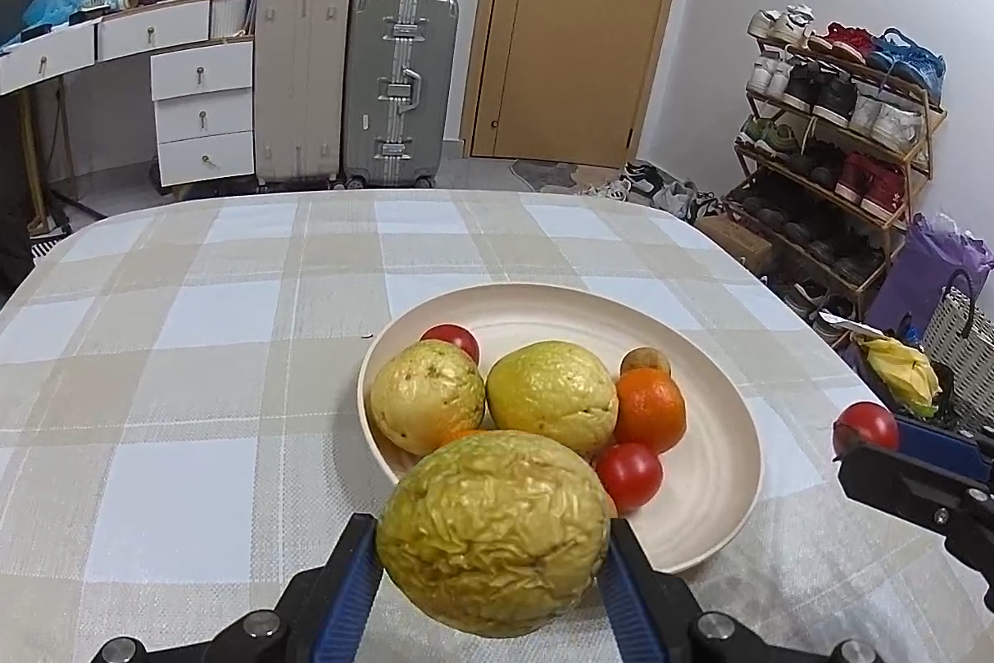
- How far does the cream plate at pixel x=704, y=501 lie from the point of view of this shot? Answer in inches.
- 10.2 inches.
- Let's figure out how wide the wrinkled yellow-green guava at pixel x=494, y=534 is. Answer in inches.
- 1.9 inches.
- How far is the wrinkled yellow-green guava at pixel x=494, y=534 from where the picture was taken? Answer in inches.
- 4.0 inches.
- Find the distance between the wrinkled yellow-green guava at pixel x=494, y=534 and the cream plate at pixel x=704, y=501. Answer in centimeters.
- 20.0 centimeters.
